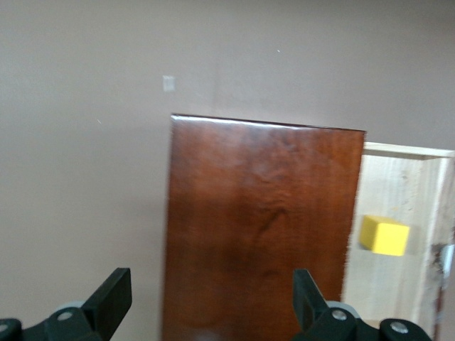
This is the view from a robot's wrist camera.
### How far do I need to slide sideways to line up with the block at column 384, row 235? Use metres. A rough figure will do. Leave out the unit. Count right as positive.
0.25

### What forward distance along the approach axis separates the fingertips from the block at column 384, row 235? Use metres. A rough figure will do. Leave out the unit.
0.25

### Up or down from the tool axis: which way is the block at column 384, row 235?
down

